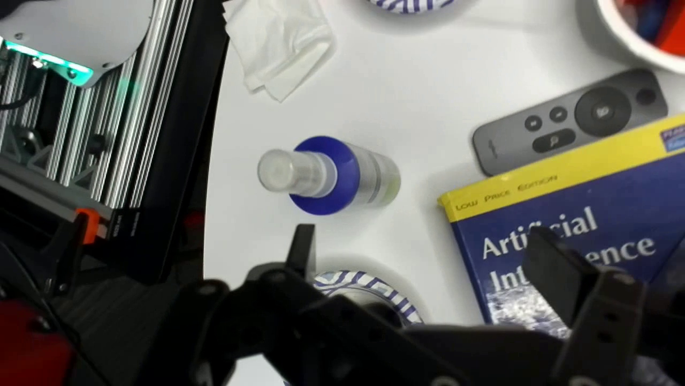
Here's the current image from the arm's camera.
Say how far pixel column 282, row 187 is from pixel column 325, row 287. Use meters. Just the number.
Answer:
0.196
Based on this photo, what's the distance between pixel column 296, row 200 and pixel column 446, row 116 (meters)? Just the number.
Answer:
0.178
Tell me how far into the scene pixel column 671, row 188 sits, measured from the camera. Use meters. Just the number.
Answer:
0.272
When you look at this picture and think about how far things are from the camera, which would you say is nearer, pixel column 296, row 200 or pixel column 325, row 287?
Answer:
pixel column 296, row 200
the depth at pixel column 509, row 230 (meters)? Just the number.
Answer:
0.305
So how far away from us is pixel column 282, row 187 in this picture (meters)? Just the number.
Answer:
0.202
